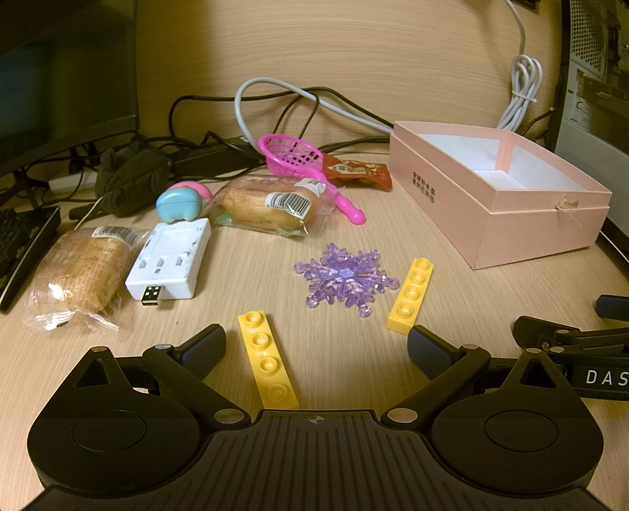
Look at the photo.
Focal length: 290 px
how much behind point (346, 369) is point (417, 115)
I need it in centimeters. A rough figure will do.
22 cm.

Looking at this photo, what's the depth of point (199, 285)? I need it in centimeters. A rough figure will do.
19 cm.

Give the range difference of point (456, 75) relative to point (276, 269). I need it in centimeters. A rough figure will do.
12 cm.

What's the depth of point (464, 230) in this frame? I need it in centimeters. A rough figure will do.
21 cm.

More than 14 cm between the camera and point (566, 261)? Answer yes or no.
Yes.

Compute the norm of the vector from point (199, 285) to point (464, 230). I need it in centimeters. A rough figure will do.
20 cm.

